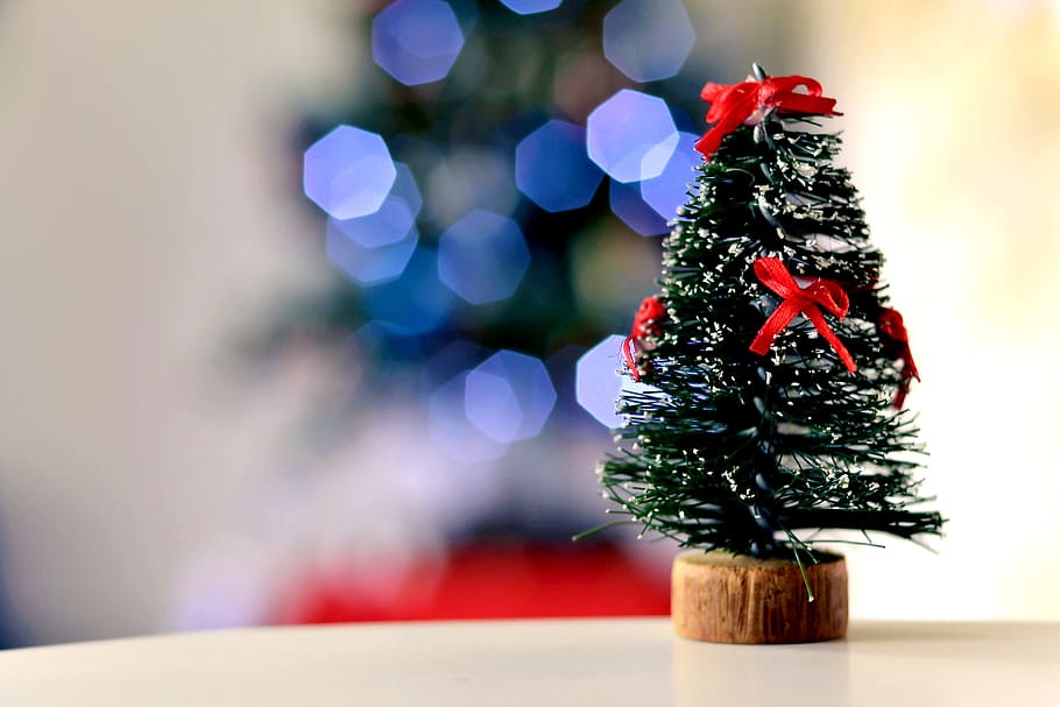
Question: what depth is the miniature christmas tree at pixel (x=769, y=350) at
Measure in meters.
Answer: About 0.319 meters.

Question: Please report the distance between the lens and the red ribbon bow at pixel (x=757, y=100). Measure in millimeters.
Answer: About 325 millimeters.

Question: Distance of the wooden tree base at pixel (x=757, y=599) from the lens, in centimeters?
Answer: About 31.7 centimeters.

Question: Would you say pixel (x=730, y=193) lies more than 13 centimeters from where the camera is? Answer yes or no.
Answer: Yes.

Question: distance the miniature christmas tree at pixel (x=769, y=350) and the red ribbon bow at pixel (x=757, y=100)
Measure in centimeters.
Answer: About 5.1 centimeters.

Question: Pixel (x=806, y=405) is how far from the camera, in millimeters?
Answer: About 321 millimeters.

